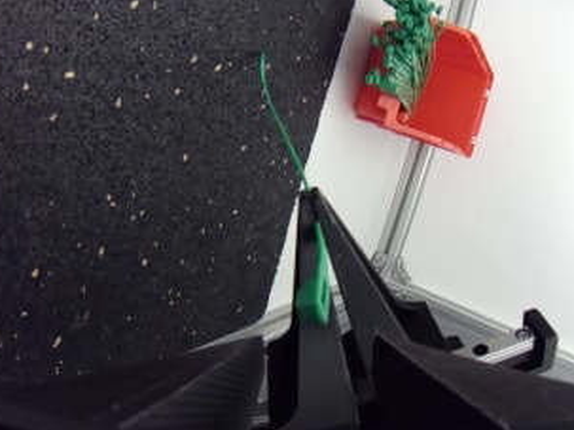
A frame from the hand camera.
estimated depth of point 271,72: 0.362 m
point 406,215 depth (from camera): 0.778 m
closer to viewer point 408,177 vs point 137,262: point 137,262
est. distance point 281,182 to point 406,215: 0.410 m
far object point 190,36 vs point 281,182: point 281,182
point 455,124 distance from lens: 0.611 m
